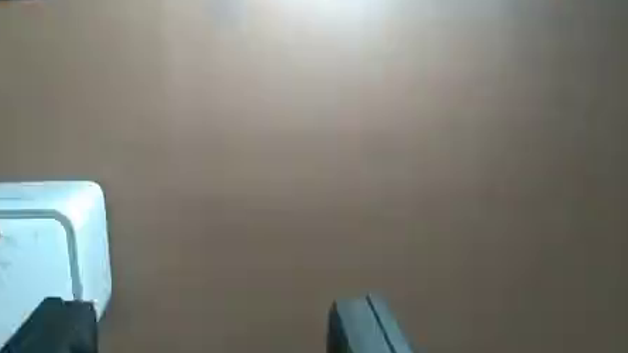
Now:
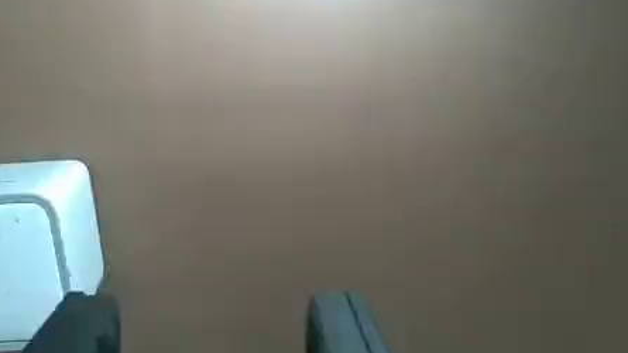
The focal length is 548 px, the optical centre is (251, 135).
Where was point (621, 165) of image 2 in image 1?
[616, 209]
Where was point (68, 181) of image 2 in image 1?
[84, 200]
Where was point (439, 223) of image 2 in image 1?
[439, 258]
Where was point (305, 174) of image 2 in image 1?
[311, 204]
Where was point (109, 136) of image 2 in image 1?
[125, 159]
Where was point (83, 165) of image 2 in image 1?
[98, 186]
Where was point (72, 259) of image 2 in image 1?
[84, 273]
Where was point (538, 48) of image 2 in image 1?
[537, 94]
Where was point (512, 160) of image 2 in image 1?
[511, 199]
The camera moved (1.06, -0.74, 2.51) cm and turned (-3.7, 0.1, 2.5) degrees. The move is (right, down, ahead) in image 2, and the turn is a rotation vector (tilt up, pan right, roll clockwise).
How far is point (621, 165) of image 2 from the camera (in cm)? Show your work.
Match in image 1: (616, 209)
Lens distortion: small
Without the rotation = (616, 209) rotated by (3.7, -0.1, -2.5) degrees = (615, 157)
Parallax in y = 157 - 165 = -8 px, too small to triangulate
Depth ≈ 57.0 cm
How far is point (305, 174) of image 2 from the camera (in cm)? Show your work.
Match in image 1: (311, 204)
Lens distortion: small
Without the rotation = (311, 204) rotated by (3.7, -0.1, -2.5) degrees = (312, 166)
Parallax in y = 166 - 174 = -8 px, too small to triangulate
Depth ≈ 57.3 cm
